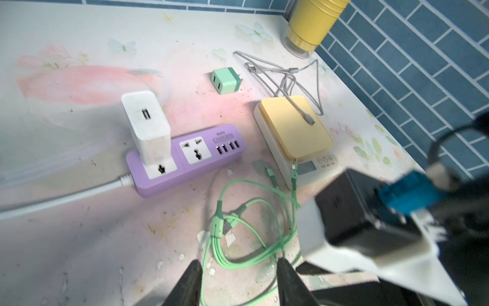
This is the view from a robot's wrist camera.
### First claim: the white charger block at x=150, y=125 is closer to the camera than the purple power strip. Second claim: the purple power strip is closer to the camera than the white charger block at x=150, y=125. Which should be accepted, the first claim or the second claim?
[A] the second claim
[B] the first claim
[B] the first claim

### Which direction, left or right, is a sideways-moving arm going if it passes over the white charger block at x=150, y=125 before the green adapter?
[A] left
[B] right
[B] right

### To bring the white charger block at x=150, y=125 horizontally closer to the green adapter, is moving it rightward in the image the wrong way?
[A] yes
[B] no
[B] no

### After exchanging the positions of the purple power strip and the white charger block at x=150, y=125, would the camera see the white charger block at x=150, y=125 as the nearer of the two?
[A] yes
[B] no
[B] no

